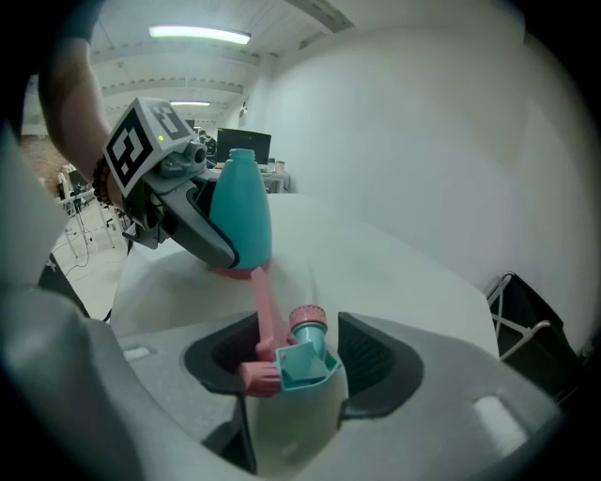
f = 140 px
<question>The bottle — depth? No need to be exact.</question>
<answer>14 centimetres</answer>
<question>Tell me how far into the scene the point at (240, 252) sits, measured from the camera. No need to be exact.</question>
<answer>15 centimetres</answer>
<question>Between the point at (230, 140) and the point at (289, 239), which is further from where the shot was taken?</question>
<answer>the point at (230, 140)</answer>
